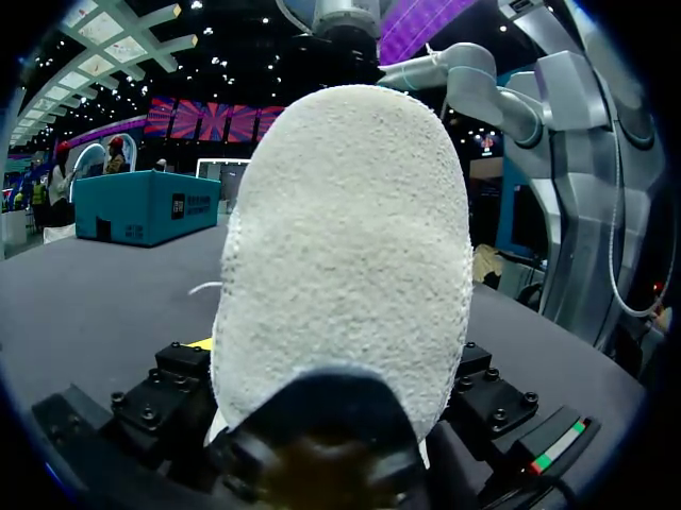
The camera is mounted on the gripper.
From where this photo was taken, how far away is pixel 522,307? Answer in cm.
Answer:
Its depth is about 25.3 centimeters.
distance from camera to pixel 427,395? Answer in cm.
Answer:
Around 4.6 centimeters.
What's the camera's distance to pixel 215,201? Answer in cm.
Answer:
Maybe 61.3 centimeters.
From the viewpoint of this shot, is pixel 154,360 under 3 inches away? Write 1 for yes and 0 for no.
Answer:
0
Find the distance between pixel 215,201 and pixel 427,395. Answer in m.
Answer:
Somewhere around 0.714 meters.
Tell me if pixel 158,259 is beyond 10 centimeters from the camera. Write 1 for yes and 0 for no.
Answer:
1
